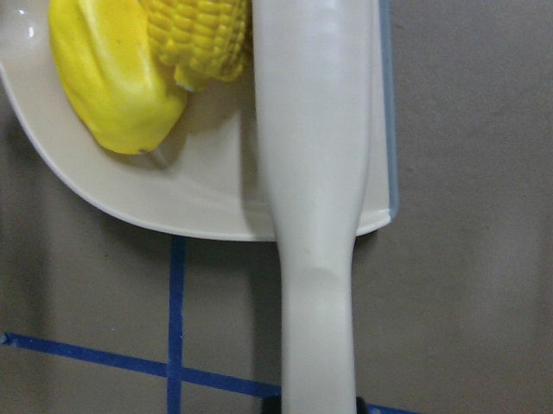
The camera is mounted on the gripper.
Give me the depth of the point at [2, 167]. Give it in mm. 263 mm.
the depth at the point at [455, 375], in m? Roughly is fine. 0.22 m.
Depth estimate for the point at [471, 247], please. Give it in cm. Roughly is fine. 21 cm.
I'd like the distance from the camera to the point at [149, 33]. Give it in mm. 184 mm.
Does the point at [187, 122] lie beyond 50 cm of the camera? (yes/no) No.
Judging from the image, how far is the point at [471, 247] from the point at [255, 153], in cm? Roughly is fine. 13 cm.
